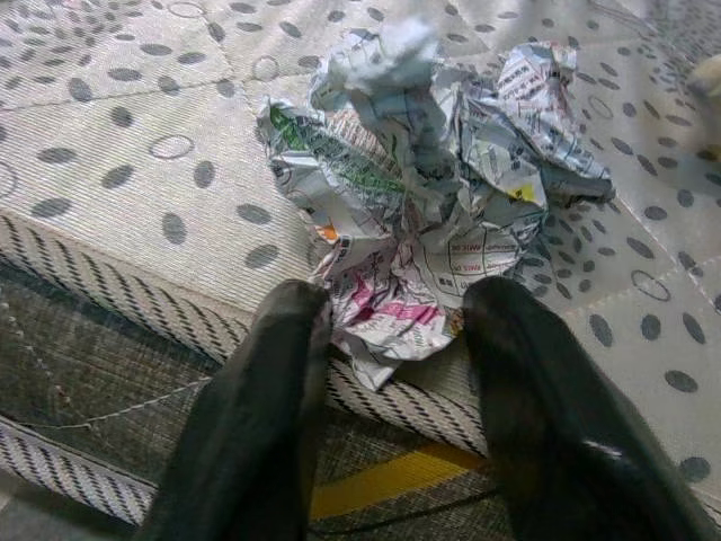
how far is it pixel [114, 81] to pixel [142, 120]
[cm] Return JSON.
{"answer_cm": 1.7}
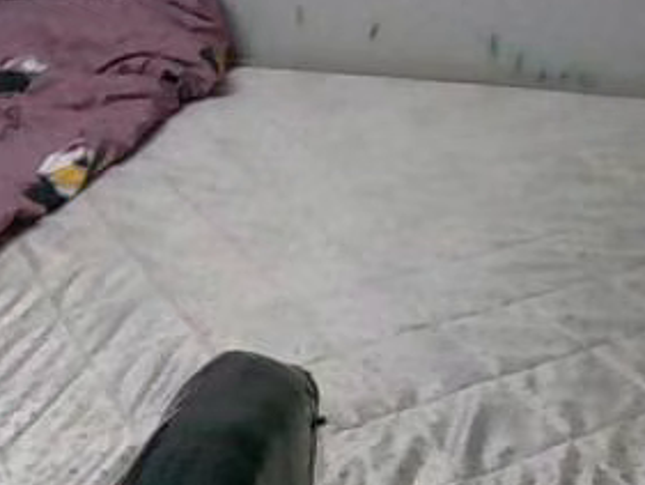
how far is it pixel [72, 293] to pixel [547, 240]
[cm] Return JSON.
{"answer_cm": 47.3}
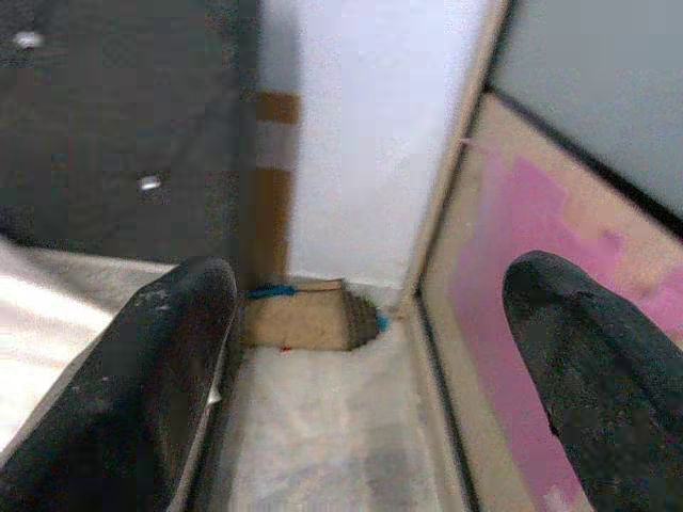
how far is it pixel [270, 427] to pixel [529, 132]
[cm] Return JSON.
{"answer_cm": 80.0}
